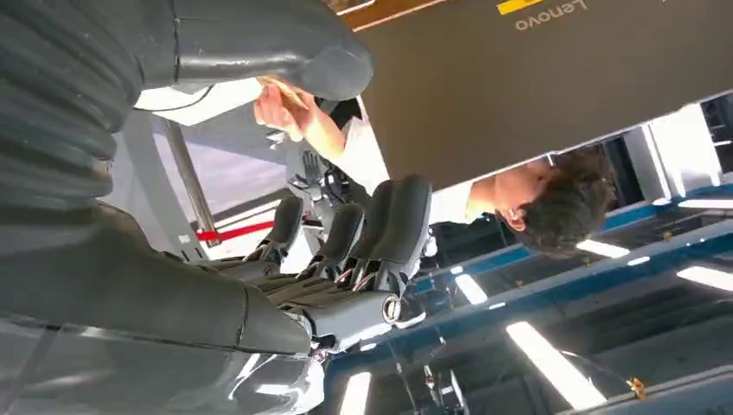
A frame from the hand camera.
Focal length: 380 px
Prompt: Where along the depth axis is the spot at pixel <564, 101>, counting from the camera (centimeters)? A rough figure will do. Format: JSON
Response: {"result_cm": 30}

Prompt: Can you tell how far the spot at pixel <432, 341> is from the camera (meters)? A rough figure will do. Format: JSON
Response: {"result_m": 3.67}

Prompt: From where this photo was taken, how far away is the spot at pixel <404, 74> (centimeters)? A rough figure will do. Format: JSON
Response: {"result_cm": 33}

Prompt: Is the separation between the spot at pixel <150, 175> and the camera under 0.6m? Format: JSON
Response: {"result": false}

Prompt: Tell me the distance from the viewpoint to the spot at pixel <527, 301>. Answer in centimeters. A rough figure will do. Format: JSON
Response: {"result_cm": 371}

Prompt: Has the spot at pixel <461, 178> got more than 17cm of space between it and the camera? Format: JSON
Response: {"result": true}

